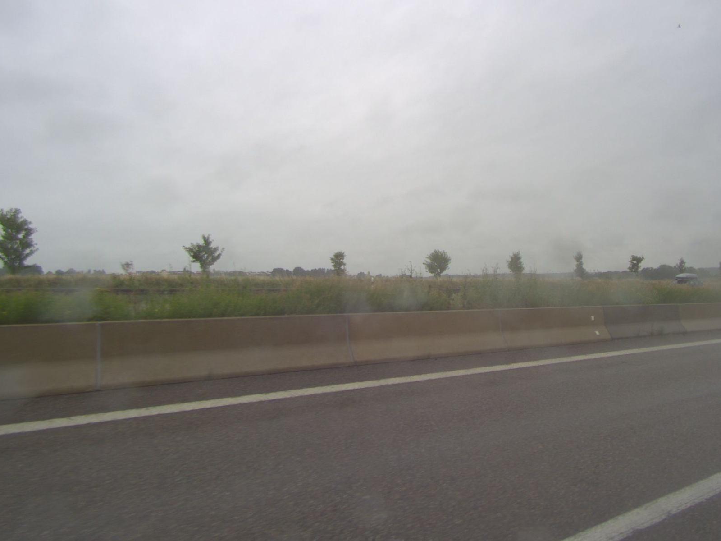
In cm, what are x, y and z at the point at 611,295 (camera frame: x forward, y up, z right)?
(1174, -65, 678)

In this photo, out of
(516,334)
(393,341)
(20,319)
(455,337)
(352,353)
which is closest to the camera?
(20,319)

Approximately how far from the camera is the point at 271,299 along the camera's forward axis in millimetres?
7274

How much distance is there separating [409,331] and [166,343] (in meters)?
3.99

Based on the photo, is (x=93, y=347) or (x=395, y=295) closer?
(x=93, y=347)

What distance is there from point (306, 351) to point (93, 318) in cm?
295

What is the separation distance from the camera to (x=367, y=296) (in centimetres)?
795

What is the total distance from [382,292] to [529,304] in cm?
355

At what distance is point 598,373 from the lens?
648cm

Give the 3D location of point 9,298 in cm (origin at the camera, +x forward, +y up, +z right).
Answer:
(565, -33, -435)

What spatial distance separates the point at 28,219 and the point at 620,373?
30389 millimetres

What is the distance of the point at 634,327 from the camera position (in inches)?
436

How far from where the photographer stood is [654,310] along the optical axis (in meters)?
12.0

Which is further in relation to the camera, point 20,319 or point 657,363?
point 657,363

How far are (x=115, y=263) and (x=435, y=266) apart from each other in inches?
1367

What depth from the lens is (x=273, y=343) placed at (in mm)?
6730

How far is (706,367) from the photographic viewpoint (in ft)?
23.3

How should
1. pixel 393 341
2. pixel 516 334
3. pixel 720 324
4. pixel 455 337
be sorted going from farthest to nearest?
pixel 720 324
pixel 516 334
pixel 455 337
pixel 393 341

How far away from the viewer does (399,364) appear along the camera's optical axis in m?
7.35

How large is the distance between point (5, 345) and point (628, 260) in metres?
61.3

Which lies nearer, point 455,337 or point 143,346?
point 143,346

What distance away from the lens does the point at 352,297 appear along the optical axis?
774cm

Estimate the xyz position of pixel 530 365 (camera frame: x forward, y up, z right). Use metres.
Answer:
(7.16, -1.50, 2.78)
